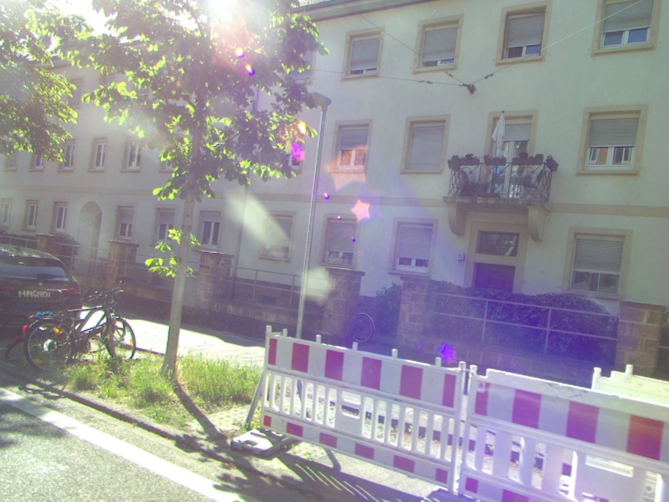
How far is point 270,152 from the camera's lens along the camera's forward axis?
6949mm

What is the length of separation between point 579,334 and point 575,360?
1.27ft

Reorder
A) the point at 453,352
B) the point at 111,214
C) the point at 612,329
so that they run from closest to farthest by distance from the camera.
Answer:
the point at 453,352 → the point at 612,329 → the point at 111,214

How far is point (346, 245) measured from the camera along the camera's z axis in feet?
59.4

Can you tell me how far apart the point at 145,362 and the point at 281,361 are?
11.3 ft

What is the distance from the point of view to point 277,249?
19581 mm

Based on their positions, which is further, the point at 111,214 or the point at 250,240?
the point at 111,214

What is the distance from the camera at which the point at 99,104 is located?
24.5 feet

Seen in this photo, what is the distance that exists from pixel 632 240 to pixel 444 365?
7025mm

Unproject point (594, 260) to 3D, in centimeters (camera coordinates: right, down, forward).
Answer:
(664, 21, 1346)

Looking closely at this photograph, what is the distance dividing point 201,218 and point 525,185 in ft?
43.4

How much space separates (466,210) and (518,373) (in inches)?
308

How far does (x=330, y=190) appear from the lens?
60.8 ft

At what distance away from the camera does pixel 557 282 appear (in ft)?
45.2

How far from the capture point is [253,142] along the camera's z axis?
6884 millimetres

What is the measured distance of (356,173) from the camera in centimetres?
1794

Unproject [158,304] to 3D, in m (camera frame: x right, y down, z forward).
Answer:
(-4.19, 1.26, 13.47)

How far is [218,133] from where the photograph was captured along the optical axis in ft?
26.2

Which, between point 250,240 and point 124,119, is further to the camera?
point 250,240

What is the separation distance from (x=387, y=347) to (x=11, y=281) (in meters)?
7.45

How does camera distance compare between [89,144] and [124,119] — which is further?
[89,144]

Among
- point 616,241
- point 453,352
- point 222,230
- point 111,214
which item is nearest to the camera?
point 453,352

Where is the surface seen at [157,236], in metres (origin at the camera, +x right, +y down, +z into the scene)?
(-7.42, -0.53, 23.91)
